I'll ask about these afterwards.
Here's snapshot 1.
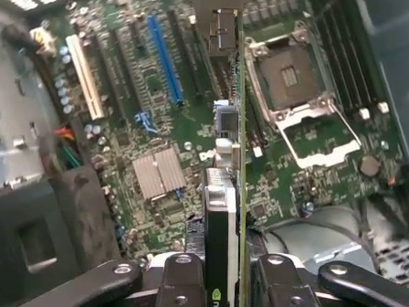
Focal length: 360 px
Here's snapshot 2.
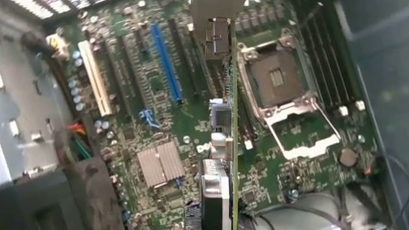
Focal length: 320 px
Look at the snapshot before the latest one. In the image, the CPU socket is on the right.
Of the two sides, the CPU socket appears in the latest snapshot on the right.
